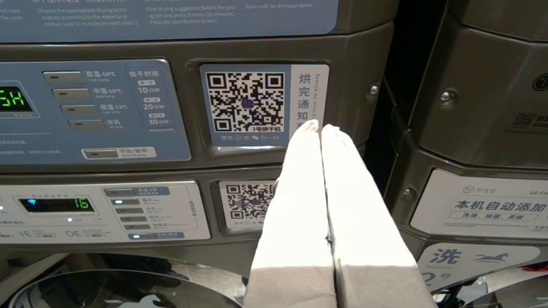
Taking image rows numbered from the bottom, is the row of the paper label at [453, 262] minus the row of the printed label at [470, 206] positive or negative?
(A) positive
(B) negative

B

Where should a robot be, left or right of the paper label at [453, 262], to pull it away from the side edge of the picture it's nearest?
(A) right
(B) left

B

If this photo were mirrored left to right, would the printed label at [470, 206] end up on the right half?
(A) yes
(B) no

B

